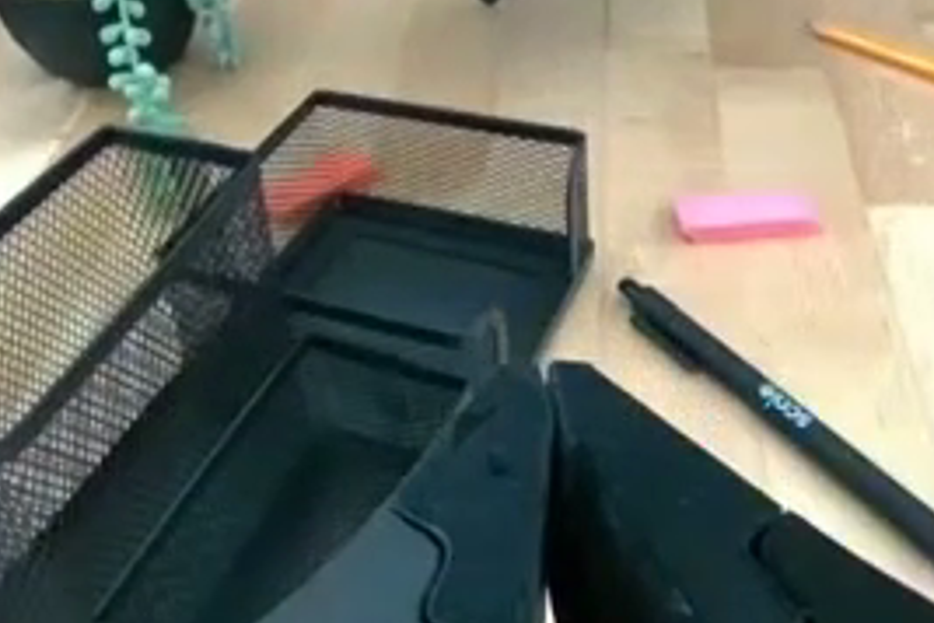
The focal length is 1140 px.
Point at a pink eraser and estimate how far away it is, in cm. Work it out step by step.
Location: (722, 215)
Edge pixels: (677, 220), (817, 211)
Size in pixels = √((817 − 677)² + (220 − 211)²) = 140 px
Actual size ≈ 4.9 cm
Depth = focal length × actual size ÷ size in pixels = 1140 × 4.9 ÷ 140 = 39.9 cm
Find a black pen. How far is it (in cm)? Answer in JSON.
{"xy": [704, 355], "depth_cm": 34.6}
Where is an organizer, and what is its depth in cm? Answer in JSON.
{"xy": [215, 449], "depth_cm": 29.9}
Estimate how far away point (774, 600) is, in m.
0.062
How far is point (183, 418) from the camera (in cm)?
32.5
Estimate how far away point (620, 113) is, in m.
0.471
